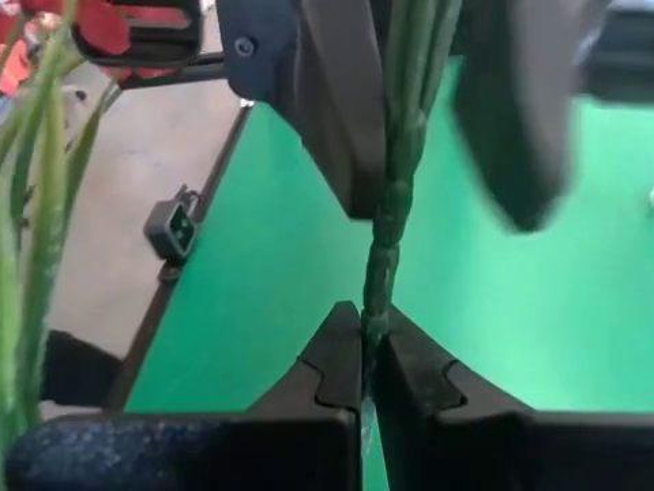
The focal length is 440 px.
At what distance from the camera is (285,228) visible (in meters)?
0.476

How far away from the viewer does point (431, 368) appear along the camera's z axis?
71mm

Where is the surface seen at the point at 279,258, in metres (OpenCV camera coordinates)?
(-0.047, 0.013, 0.445)

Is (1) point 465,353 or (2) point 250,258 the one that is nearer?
(1) point 465,353

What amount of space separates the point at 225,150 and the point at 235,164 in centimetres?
4.1

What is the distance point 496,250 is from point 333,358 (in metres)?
0.376

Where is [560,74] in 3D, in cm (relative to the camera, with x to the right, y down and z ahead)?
(4.3, -3.2, 8.1)

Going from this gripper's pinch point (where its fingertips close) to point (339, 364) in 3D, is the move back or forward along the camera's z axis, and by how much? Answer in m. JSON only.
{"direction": "back", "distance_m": 0.037}

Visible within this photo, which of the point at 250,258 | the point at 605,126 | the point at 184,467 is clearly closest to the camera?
the point at 184,467

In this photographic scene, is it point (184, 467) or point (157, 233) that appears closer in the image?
point (184, 467)

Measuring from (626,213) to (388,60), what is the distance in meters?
0.443

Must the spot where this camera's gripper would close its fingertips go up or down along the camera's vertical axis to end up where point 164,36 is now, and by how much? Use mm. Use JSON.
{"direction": "up", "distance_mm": 86}

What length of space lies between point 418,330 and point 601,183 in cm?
47.0

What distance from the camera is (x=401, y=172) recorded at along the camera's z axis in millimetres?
88

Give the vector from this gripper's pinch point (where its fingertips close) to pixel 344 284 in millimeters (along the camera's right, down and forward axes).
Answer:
(6, 17, 300)

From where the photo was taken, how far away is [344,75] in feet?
0.299

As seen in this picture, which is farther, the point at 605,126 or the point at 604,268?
the point at 605,126

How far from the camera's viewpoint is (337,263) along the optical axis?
0.429 m

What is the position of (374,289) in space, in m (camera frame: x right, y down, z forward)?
(0.010, 0.009, 0.092)

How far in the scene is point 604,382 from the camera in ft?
1.021

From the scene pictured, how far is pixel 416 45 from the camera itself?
0.255 feet

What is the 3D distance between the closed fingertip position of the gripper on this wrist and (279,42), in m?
0.090

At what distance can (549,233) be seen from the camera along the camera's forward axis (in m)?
0.422

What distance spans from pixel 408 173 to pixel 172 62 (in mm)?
98

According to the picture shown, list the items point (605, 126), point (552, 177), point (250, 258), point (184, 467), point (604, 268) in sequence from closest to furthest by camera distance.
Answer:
point (184, 467)
point (552, 177)
point (604, 268)
point (250, 258)
point (605, 126)

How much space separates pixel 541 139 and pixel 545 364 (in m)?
0.295

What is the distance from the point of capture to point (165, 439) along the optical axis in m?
0.034
